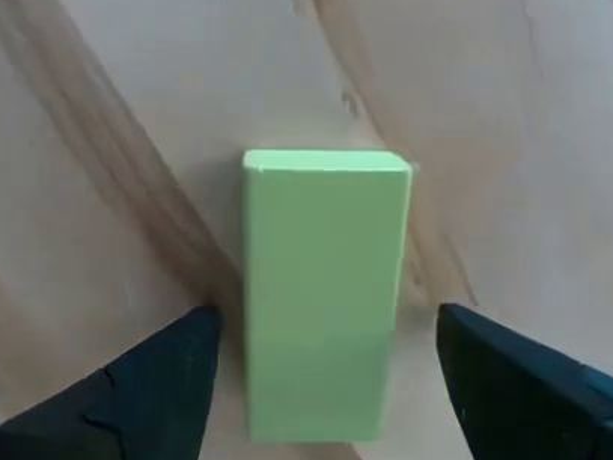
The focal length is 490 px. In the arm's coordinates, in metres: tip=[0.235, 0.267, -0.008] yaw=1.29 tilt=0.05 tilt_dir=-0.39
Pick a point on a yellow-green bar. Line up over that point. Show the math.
Yellow-green bar: at (324, 294)
Going straight down, the gripper lands at: (333, 323)
Error right in the image: about -0.003 m
Error up in the image: about 0.015 m
Image right, in the arm's axes = (cos(yaw), sin(yaw)) = (cos(1.29), sin(1.29)) = (0.277, 0.961)
Image up, in the arm's axes = (-sin(yaw), cos(yaw)) = (-0.961, 0.277)
Move = error right * image right + error up * image up = -0.003 * (0.277, 0.961) + 0.015 * (-0.961, 0.277) = (-0.015, 0.001) m
Goal = tip + move = (0.235, 0.267) + (-0.015, 0.001) = (0.220, 0.268) m
Distance to move = sqrt((-0.015)^2 + 0.001^2) = 0.015 m
Lined up to begin with (within 0.02 m)? 0.015 < 0.02, so yes
